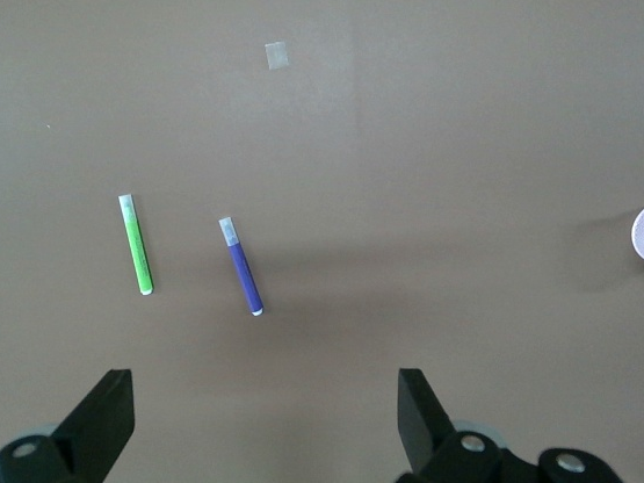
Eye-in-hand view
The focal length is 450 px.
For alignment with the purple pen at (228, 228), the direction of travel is left.
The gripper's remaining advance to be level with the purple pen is 0.407 metres.
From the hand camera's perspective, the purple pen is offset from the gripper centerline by 0.003 metres up.
